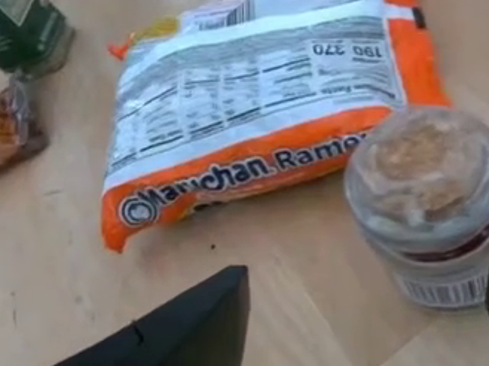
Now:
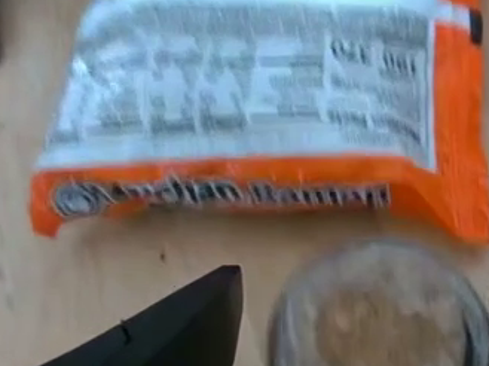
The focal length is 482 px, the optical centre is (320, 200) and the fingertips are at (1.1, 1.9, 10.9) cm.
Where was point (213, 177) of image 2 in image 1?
[244, 156]
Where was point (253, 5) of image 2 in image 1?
[248, 36]
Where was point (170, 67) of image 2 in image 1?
[196, 89]
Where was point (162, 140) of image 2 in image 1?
[200, 139]
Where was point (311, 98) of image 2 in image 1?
[306, 86]
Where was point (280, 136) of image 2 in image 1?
[289, 113]
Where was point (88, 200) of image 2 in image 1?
[147, 207]
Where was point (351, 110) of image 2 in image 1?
[338, 86]
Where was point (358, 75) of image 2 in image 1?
[337, 63]
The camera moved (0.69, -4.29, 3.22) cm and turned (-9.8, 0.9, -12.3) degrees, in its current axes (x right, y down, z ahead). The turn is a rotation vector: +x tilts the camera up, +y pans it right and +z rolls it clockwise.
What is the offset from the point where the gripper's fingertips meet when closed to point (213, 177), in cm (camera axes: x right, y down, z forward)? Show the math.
In image 1: (244, 156)
Lens distortion: small
Corrected for the turn = (244, 156) rotated by (9.8, -0.9, 12.3) degrees = (254, 54)
Shift in y = 54 − 177 = -123 px
Pixels from centre = 54 − 200 = -146 px
Depth = (focal length × move down − pixels from centre × move ahead) / shift = (482 × (-4.29) − (-146) × 3.22) / (-123) = (-2067.78 − (-470.12)) / (-123) = -1597.66 / (-123) = 13.0 cm
Right of the camera = (x − centre x) × depth / focal length = (213 − 320) × 13.0 / 482 = -2.9 cm
Down from the camera = (y − centre y) × depth / focal length = (177 − 200) × 13.0 / 482 = -0.6 cm
From the fingertips = (right, down, depth) − fingertips = (-2.9, -0.6, 13.0) − (1.1, 1.9, 10.9) = (-4.0, -2.5, 2.1) cm
Between the fingers? no
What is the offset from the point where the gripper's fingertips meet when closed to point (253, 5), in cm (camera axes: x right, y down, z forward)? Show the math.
In image 1: (248, 36)
Lens distortion: small
Corrected for the turn = (248, 36) rotated by (9.8, -0.9, 12.3) degrees = (283, -76)
Shift in y = -76 − 5 = -81 px
Pixels from centre = -76 − 200 = -276 px
Depth = (focal length × move down − pixels from centre × move ahead) / shift = (482 × (-4.29) − (-276) × 3.22) / (-81) = (-2067.78 − (-888.72)) / (-81) = -1179.06 / (-81) = 14.6 cm
Right of the camera = (x − centre x) × depth / focal length = (253 − 320) × 14.6 / 482 = -2.0 cm
Down from the camera = (y − centre y) × depth / focal length = (5 − 200) × 14.6 / 482 = -5.9 cm
From the fingertips = (right, down, depth) − fingertips = (-2.0, -5.9, 14.6) − (1.1, 1.9, 10.9) = (-3.1, -7.8, 3.7) cm
Between the fingers? no
